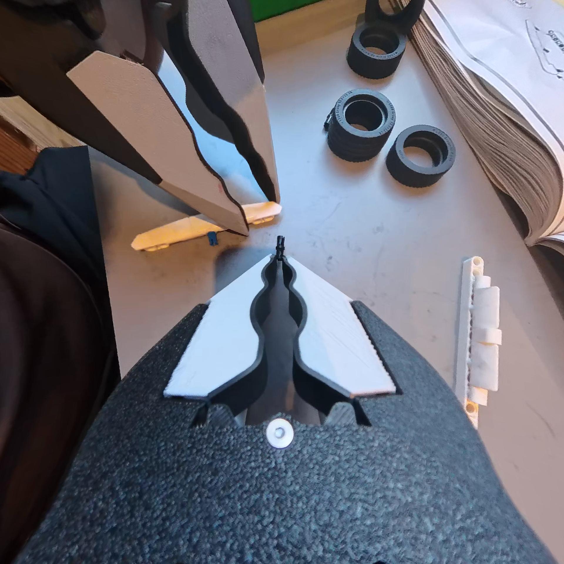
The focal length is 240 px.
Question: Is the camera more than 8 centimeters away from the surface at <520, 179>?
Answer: Yes

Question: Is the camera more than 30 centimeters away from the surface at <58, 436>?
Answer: No

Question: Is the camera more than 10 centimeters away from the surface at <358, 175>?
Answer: Yes

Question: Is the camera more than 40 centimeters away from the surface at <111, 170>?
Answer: No

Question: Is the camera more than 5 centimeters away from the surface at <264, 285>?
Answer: Yes

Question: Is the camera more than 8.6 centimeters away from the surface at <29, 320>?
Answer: Yes

